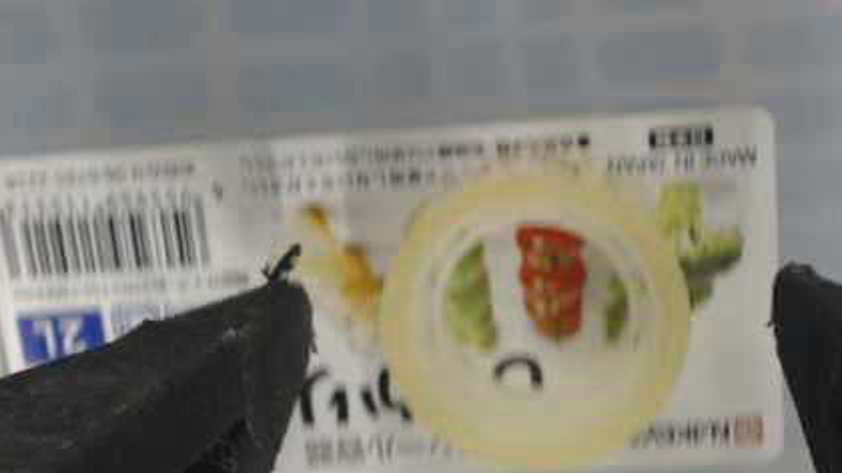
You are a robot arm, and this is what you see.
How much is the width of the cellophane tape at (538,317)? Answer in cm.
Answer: roughly 4.4 centimeters
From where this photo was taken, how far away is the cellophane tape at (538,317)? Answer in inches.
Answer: roughly 7.3 inches
